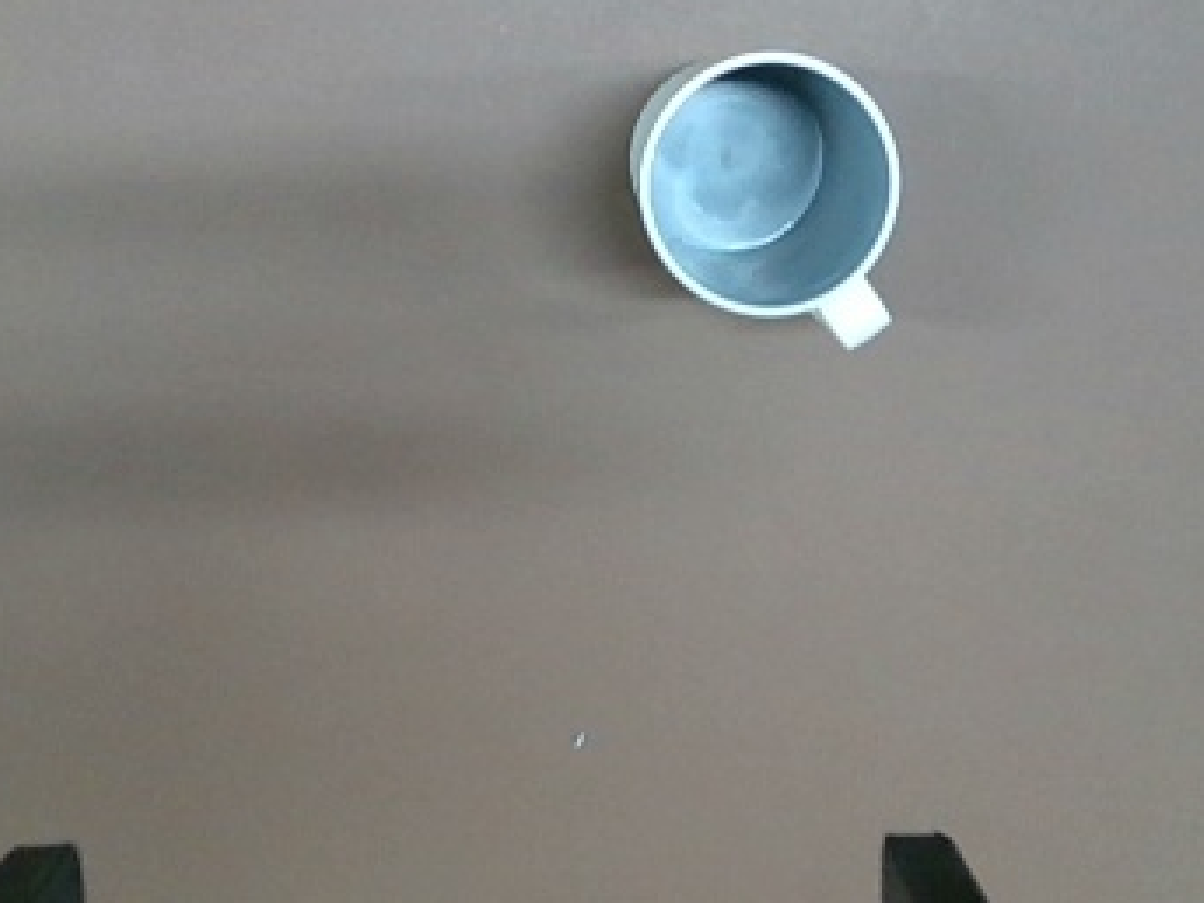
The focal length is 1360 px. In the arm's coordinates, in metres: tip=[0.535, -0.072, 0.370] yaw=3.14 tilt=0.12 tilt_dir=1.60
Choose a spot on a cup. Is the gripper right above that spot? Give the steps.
Cup: at (768, 183)
Going straight down, the gripper lands at: (536, 293)
Gap right in the picture ≈ 0.088 m
Gap up in the picture ≈ 0.042 m
Picture right, in the arm's axes = (cos(yaw), sin(yaw)) = (cos(3.14), sin(3.14)) = (-1.000, 0.002)
Picture up, in the arm's axes = (-sin(yaw), cos(yaw)) = (-0.002, -1.000)
Move = gap right × picture right + gap up × picture up = 0.088 × (-1.000, 0.002) + 0.042 × (-0.002, -1.000) = (-0.088, -0.042) m
Goal = tip + move = (0.535, -0.072) + (-0.088, -0.042) = (0.447, -0.114) m
Distance to move = √((-0.088)² + (-0.042)²) = 0.098 m
Lined up (within 0.02 m)? 0.098 ≥ 0.02, so no
